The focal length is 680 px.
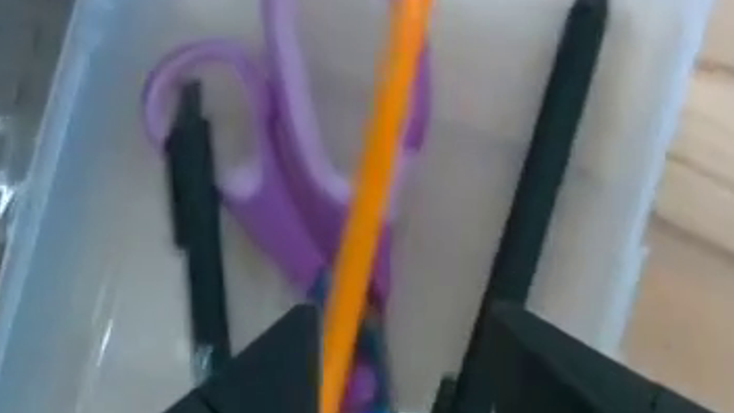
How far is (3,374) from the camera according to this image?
0.650ft

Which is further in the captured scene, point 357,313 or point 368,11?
point 368,11

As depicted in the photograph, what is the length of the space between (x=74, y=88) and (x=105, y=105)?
0.49 inches

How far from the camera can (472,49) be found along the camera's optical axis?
0.176 metres

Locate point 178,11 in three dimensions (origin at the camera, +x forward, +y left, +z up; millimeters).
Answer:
(195, 54, 56)

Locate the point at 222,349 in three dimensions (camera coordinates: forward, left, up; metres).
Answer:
(0.174, 0.038, -0.037)

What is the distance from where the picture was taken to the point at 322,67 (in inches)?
7.22

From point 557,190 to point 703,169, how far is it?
3.5cm

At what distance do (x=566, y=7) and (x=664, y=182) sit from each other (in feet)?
0.163

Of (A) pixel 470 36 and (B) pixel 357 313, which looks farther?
(A) pixel 470 36

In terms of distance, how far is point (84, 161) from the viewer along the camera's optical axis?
0.198m

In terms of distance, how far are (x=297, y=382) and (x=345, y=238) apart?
79 millimetres

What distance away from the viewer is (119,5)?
0.200 meters

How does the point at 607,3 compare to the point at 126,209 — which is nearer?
the point at 607,3

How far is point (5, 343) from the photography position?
19.9 cm

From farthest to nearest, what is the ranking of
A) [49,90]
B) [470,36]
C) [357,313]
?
[49,90], [470,36], [357,313]

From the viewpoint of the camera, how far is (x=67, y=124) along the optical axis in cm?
20.1

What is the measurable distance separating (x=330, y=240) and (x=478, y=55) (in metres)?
0.061

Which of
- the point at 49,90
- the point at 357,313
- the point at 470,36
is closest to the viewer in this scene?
the point at 357,313

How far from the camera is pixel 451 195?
173 millimetres

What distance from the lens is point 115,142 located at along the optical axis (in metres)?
0.197

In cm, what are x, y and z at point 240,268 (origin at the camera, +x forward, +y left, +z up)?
(18.3, 3.4, -1.7)

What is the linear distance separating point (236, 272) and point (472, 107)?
0.076 meters
